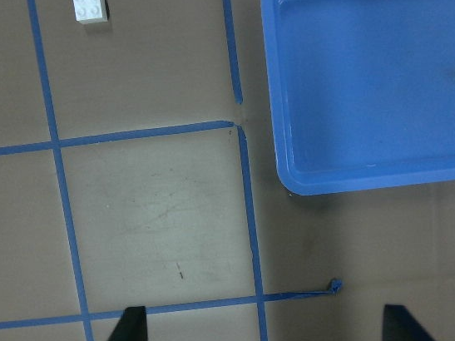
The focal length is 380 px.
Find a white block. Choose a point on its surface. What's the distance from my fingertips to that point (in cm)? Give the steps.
Where the fingertips would meet: pixel (266, 309), depth ≈ 16.0 cm
White block: pixel (89, 2), depth ≈ 47.0 cm
Ahead = object depth - fingertip depth = 47.0 - 16.0 = 31.0 cm
Right of the fingertips ≈ -19.4 cm
Down from the fingertips ≈ -26.2 cm
Total distance = sqrt(ahead^2 + right^2 + down^2) = sqrt(31.0^2 + (-19.4)^2 + (-26.2)^2) = 45.0 cm
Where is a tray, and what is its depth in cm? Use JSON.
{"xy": [383, 57], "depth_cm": 48.2}
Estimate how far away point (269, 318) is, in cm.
53.1
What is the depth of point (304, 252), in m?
0.518
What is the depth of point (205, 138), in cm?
50.1
